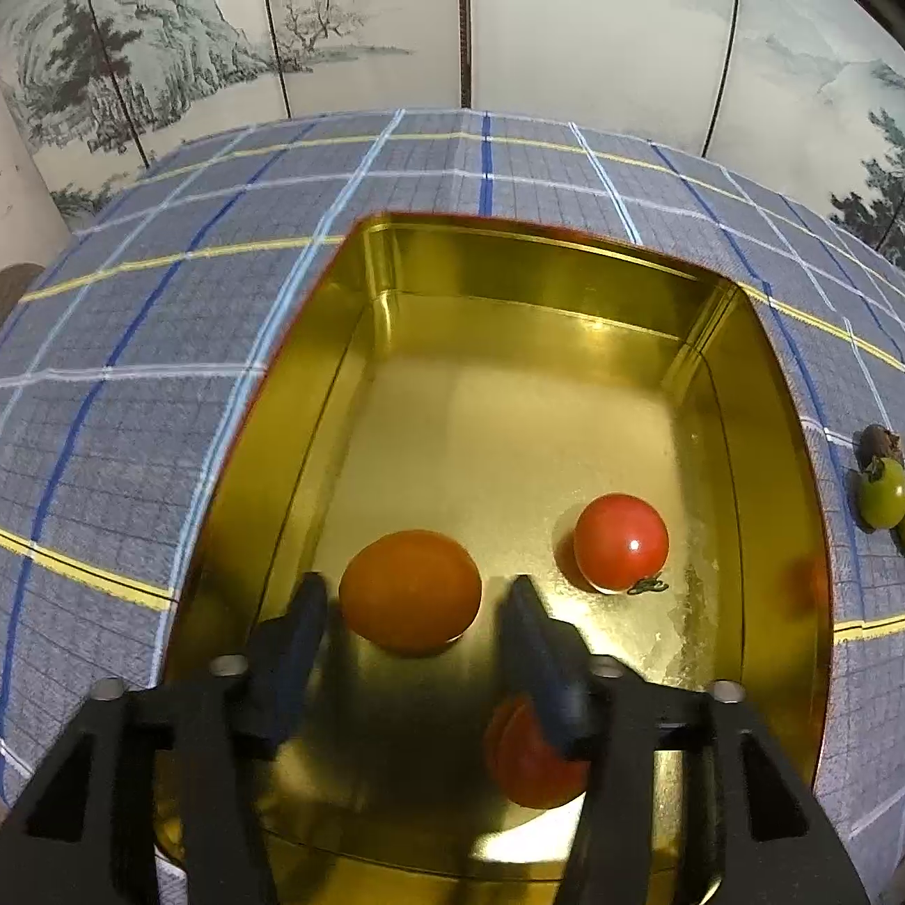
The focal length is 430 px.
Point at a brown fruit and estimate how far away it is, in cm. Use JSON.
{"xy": [411, 592], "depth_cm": 10.5}
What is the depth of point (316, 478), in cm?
15.4
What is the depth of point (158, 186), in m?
0.339
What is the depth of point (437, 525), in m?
0.146
